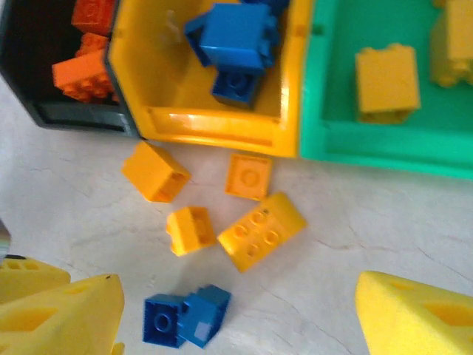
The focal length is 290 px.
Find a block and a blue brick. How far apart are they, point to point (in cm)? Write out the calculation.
Block: pixel (263, 229), depth ≈ 20.2 cm
Blue brick: pixel (240, 36), depth ≈ 18.0 cm
Difference across the image ≈ 12.5 cm
Depth difference = 20.2 − 18.0 = 2.2 cm
Distance = √(difference across the image² + depth difference²) = √(12.5² + 2.2²) = 12.7 cm
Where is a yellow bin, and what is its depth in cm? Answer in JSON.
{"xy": [163, 80], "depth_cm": 22.3}
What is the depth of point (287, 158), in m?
0.22
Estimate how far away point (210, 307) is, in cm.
19.6
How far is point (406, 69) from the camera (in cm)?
17.2
